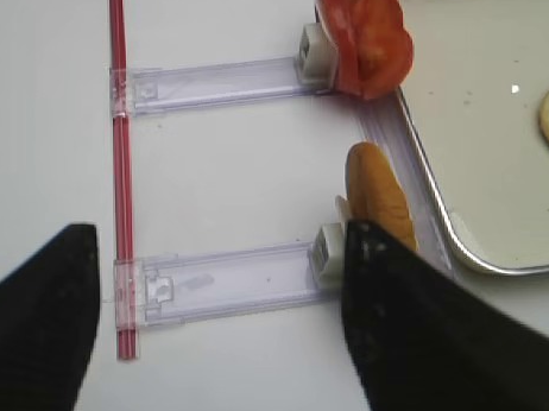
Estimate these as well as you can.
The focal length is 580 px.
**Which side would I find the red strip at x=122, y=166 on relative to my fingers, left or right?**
left

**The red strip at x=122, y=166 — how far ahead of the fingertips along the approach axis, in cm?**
23.9 cm

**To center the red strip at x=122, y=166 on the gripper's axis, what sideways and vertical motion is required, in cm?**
6.0 cm left; 9.0 cm down

